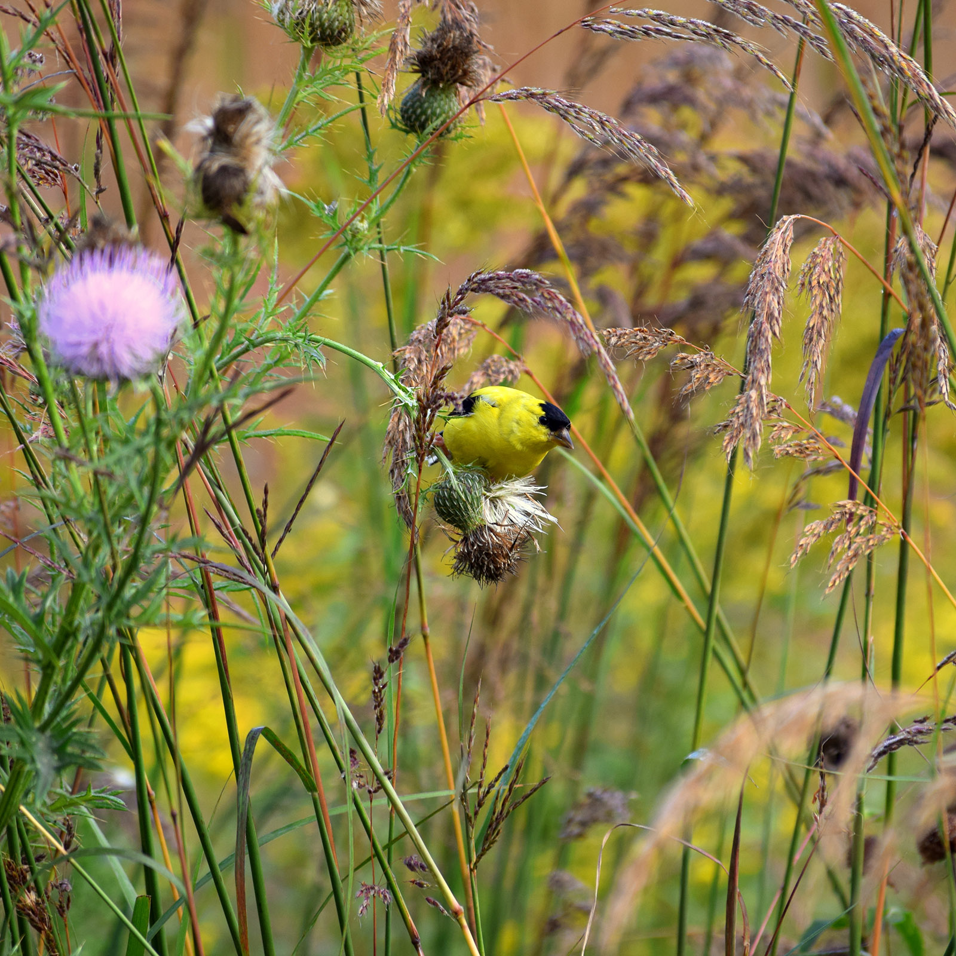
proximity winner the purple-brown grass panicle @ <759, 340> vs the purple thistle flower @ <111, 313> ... the purple thistle flower
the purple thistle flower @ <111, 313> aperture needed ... 0.048 meters
